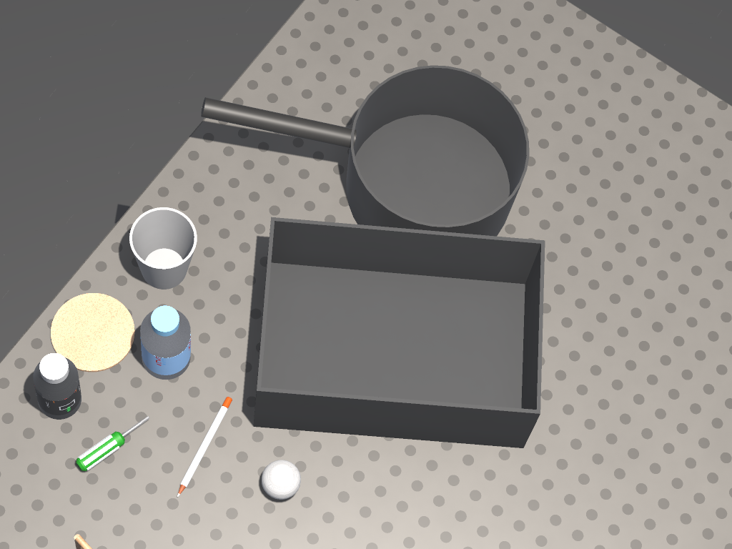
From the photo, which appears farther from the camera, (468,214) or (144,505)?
(468,214)

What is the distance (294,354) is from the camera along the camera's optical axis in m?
2.303

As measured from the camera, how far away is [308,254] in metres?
2.315

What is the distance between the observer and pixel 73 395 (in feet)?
7.251

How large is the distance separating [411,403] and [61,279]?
1.178 m

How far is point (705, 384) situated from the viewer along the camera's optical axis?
2.331m

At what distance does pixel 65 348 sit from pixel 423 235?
16.39 inches

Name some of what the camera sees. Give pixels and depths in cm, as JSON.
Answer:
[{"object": "ball", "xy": [281, 480], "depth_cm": 220.5}, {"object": "coaster", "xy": [93, 332], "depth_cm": 229.3}]

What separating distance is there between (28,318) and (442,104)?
102.9 cm

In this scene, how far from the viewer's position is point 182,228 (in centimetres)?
228.6

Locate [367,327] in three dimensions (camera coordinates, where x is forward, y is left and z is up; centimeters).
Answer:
(232.2, -0.2, -6.0)

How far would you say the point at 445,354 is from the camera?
7.600ft

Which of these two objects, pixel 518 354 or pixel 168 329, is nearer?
pixel 168 329

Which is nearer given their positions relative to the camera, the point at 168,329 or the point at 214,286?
the point at 168,329

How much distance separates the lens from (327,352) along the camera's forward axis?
2306 mm

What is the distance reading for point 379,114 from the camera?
93.73 inches

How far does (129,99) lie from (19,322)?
0.421 metres

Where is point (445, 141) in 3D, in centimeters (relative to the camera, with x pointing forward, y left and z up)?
(241.8, -9.3, 15.6)
